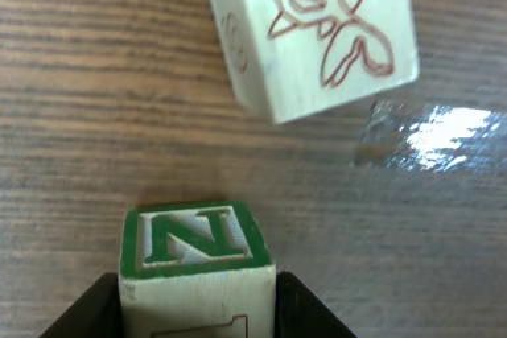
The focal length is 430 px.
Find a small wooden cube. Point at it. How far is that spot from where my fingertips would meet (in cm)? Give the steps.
Where the fingertips would meet: at (197, 295), depth ≈ 9.5 cm
Small wooden cube: at (196, 270), depth ≈ 8.3 cm
Ahead = object depth - fingertip depth = 8.3 - 9.5 = -1.2 cm
Right of the fingertips ≈ 0.0 cm
Down from the fingertips ≈ -0.9 cm
Distance = √(ahead² + right² + down²) = √((-1.2)² + 0.0² + (-0.9)²) = 1.5 cm
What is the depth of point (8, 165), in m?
0.10
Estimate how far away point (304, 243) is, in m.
0.12
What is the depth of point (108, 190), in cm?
10.7
